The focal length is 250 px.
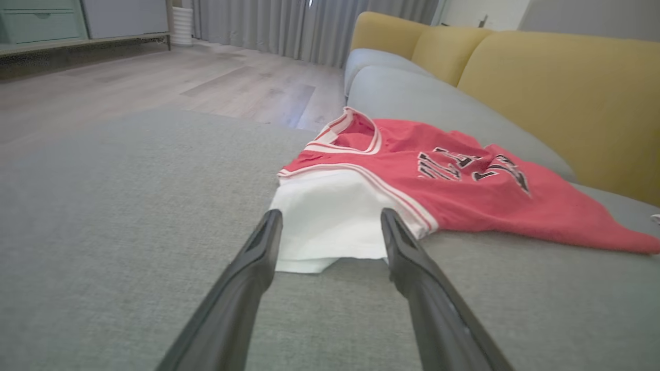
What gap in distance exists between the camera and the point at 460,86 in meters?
1.439

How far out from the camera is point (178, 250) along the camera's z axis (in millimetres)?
165

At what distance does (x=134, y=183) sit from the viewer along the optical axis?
211mm

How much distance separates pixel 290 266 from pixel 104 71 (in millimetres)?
2161

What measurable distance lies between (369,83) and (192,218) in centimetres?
100.3

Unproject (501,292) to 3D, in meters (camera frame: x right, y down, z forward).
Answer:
(0.126, 0.070, 0.180)

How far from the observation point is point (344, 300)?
0.156m

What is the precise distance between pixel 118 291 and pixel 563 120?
1062 mm

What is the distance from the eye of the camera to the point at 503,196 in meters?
0.247

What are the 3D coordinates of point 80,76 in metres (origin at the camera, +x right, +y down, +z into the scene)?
(-1.480, -0.718, 1.422)

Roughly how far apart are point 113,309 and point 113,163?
16.5 cm

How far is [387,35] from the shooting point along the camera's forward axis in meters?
2.395

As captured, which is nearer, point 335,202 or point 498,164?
point 335,202

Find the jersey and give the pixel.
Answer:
[463,181]

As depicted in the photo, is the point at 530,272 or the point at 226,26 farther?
the point at 226,26

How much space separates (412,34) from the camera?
234.9 centimetres

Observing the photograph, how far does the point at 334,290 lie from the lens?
160 mm
